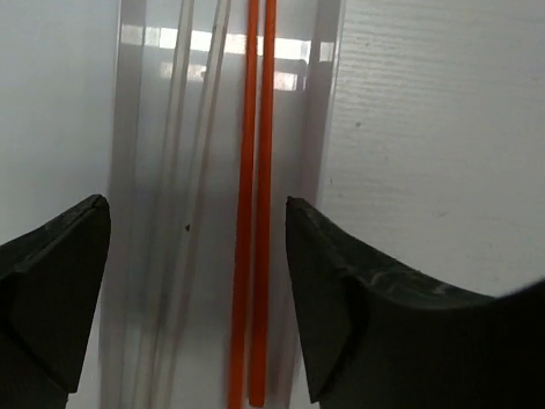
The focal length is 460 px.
1. The red-orange chopstick near x=242, y=255: still ahead of the fingertips after they advance 1 inch in the direction they face? Answer yes or no.
No
2. Should the end effector go left or right so it's aligned with the red-orange chopstick near x=242, y=255?
Right
3. How far laterally do the gripper fingers have to travel to be aligned with the orange chopstick near x=258, y=372? No need to be exact.
1 inch right
